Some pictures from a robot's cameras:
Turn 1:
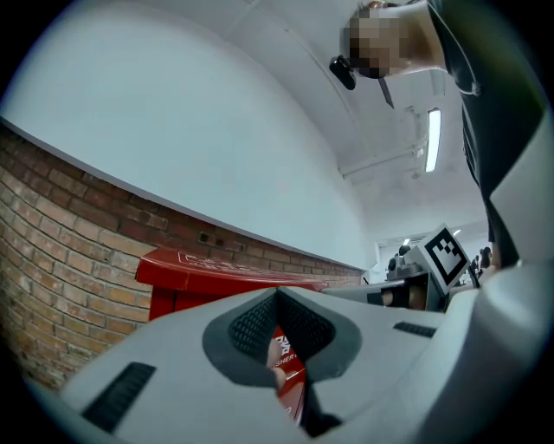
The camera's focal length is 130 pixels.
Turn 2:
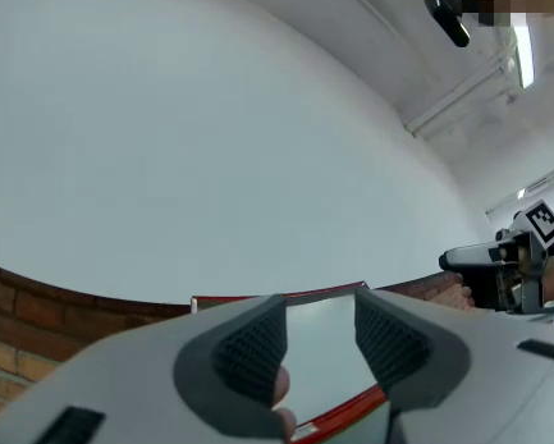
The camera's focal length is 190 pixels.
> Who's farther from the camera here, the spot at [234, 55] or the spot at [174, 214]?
The spot at [234, 55], it's more distant.
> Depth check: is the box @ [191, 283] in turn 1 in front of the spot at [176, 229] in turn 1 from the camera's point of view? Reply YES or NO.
YES
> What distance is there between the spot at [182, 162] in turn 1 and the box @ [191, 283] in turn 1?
approx 0.44 m
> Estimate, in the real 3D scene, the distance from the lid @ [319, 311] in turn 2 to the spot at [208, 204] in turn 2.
About 0.28 m apart.
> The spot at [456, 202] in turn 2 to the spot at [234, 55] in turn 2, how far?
That's roughly 2.49 m.
